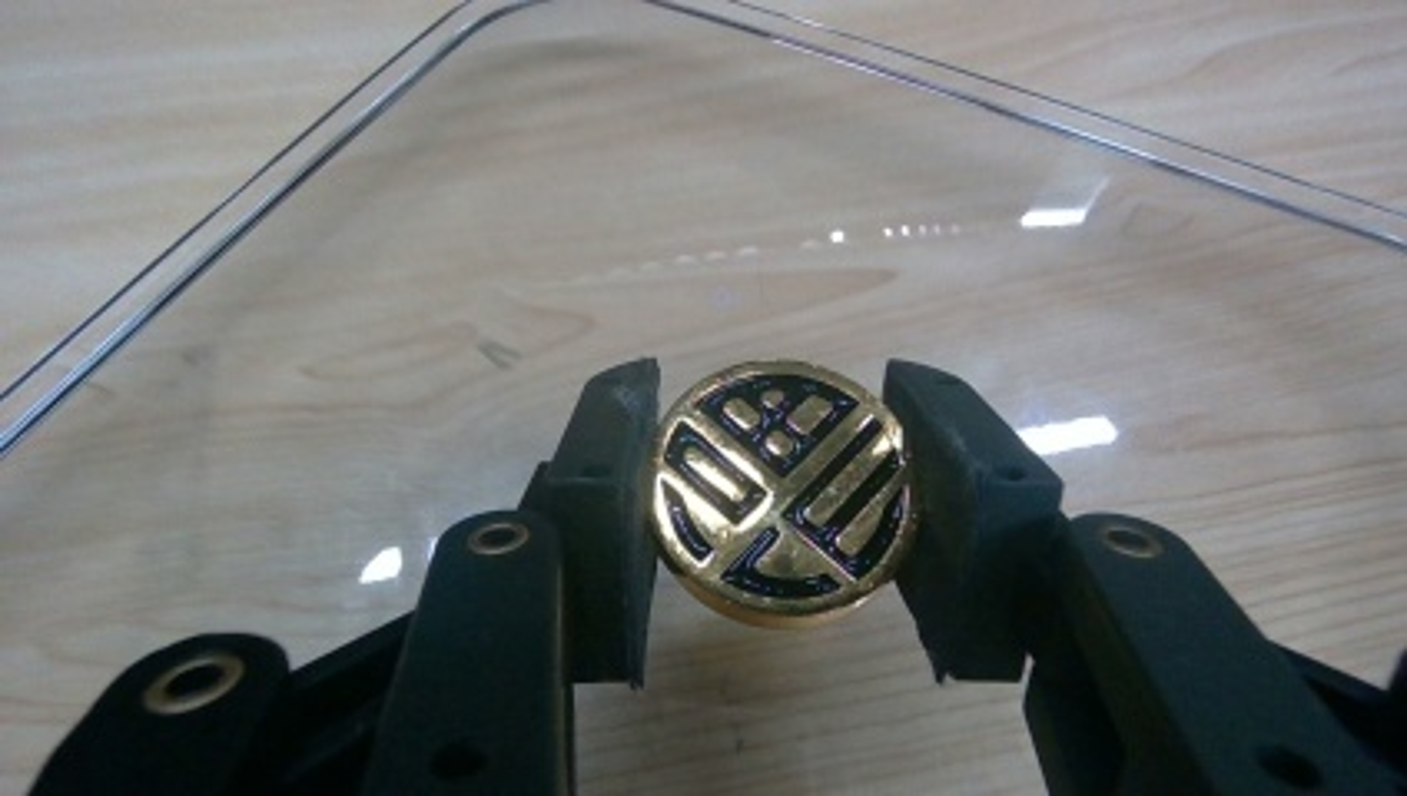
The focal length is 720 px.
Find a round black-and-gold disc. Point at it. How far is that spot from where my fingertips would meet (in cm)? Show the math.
Where the fingertips would meet: pixel (765, 446), depth ≈ 11.4 cm
Round black-and-gold disc: pixel (778, 479), depth ≈ 9.0 cm
Ahead = object depth - fingertip depth = 9.0 - 11.4 = -2.4 cm
Right of the fingertips ≈ 0.0 cm
Down from the fingertips ≈ 0.3 cm
Distance = √(ahead² + right² + down²) = √((-2.4)² + 0.0² + 0.3²) = 2.4 cm
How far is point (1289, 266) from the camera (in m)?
0.178
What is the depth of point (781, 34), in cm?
22.0
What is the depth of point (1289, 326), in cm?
16.8
